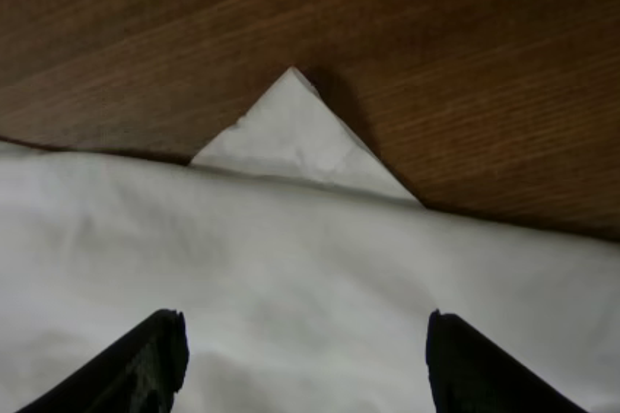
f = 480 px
left/right distance from the fingertips to the white cloth at (21,248)
(Unit: mm) No need to be exact. Format: JSON Positive means right. Answer: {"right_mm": -132}
From the fingertips, how far forward (along the gripper axis) is the white cloth at (21,248) (mm)? No need to be exact. Format: JSON Answer: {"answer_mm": 107}
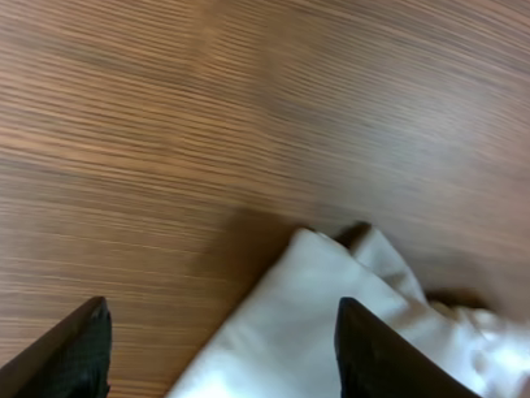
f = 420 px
left/right distance from the fingertips to the fabric at (265,362)
(Unit: mm) No need to be exact. Format: JSON Positive means right. Answer: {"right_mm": 23}
From the fingertips, how far forward (along the gripper axis) is the fabric at (265,362) (mm)? No need to be exact. Format: JSON Answer: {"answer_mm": 94}
